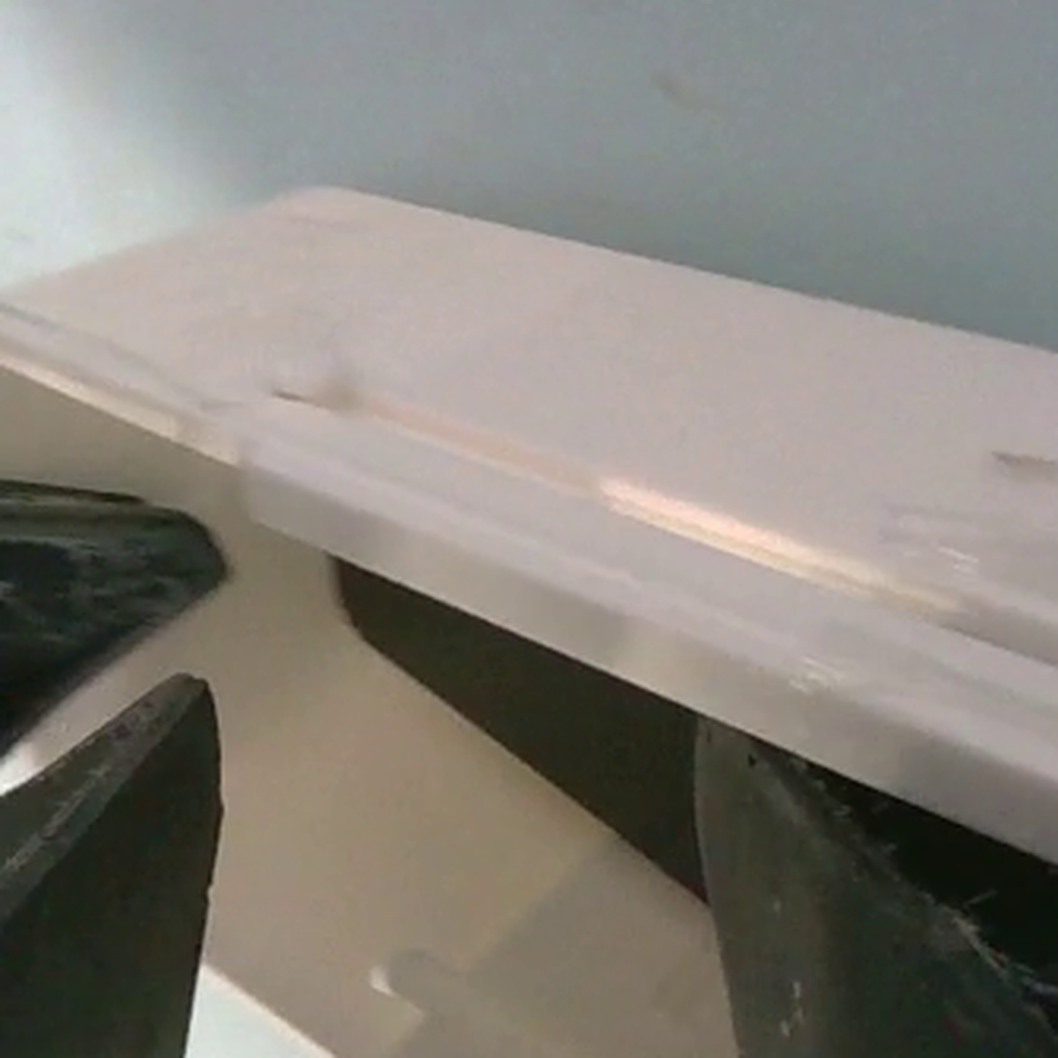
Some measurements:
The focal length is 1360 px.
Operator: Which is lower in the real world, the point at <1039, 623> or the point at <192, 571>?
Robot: point at <192, 571>
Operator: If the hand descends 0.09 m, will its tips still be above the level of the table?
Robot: Nope.
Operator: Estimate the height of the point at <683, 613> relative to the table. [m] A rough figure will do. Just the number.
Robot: 0.07
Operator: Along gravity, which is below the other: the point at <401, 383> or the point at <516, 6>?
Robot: point at <516, 6>
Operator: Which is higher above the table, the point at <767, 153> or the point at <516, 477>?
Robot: point at <516, 477>
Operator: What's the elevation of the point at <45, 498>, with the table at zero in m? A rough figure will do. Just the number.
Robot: 0.05
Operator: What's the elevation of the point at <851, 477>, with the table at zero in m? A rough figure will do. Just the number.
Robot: 0.05
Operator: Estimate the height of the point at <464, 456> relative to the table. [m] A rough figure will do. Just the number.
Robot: 0.06
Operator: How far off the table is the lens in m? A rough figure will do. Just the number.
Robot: 0.14
